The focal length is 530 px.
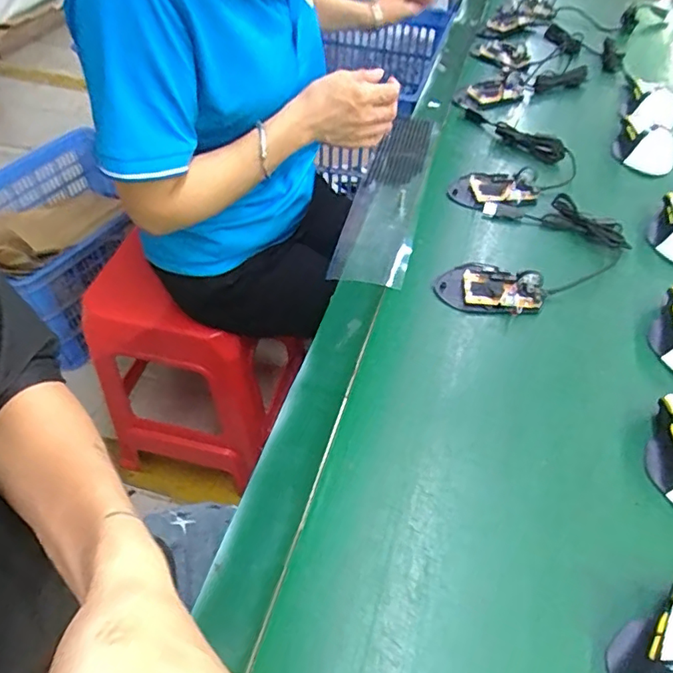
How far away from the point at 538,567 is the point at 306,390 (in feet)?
0.78

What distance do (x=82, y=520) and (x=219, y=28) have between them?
518 mm

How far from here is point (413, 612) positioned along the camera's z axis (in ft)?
1.14

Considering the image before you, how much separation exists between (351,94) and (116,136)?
0.26 m

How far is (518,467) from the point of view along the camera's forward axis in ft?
1.42

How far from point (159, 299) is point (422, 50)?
0.90 m

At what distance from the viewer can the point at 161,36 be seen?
1.763 ft

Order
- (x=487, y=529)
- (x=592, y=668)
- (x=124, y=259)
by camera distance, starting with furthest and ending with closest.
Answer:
(x=124, y=259) > (x=487, y=529) > (x=592, y=668)

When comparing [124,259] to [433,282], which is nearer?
[433,282]

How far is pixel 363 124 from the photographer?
2.182 feet

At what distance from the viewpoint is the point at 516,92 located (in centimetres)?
85.9

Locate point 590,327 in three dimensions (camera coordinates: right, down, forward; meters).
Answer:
(0.260, -0.006, 0.548)

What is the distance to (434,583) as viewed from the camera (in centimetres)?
36.2

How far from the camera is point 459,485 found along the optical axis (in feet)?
1.37

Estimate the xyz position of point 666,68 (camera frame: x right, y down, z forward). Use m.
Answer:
(0.643, -0.512, 1.107)

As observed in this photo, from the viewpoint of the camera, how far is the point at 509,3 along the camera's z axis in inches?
45.44

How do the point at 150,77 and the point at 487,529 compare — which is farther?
the point at 150,77

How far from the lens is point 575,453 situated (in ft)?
1.46

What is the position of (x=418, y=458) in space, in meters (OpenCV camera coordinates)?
(0.069, 0.105, 0.436)

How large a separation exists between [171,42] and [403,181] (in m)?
0.31

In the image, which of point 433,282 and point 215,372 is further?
point 215,372

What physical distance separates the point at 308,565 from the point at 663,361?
1.272 ft

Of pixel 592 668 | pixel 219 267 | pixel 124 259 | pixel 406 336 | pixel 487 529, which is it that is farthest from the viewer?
pixel 124 259
